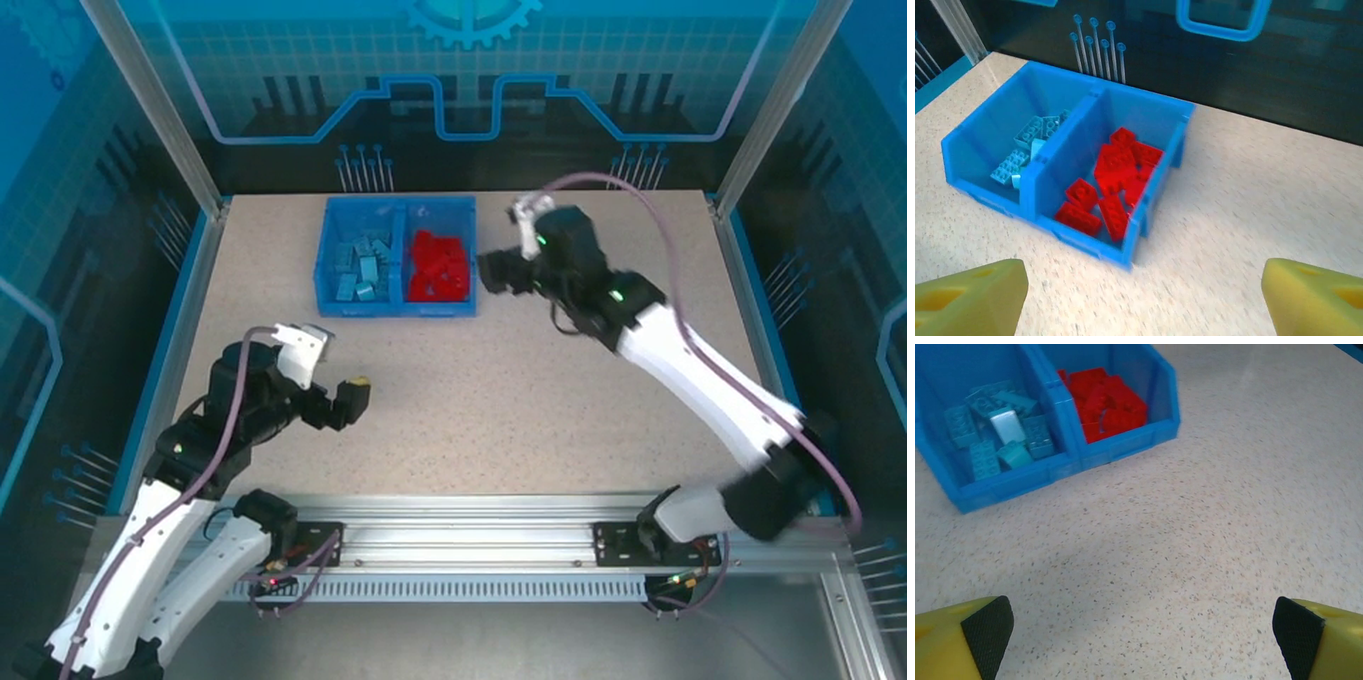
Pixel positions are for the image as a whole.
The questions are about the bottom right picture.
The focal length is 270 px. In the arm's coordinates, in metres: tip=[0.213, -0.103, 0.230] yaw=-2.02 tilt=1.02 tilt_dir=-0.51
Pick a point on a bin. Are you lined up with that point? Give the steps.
Bin: pixel (1118, 449)
Where the gripper would land if it went straight down: (1122, 654)
Error right in the picture ≈ -0.017 m
Error up in the picture ≈ 0.242 m
Picture right, in the arm's axes = (cos(yaw), sin(yaw)) = (cos(-2.02), sin(-2.02)) = (-0.434, -0.901)
Picture up, in the arm's axes = (-sin(yaw), cos(yaw)) = (0.901, -0.434)
Move = error right × picture right + error up × picture up = -0.017 × (-0.434, -0.901) + 0.242 × (0.901, -0.434) = (0.225, -0.090) m
Target = tip + move = (0.213, -0.103) + (0.225, -0.090) = (0.438, -0.193) m
Distance to move = √(0.225² + (-0.090)²) = 0.242 m
Lined up (within 0.02 m)? 0.242 ≥ 0.02, so no
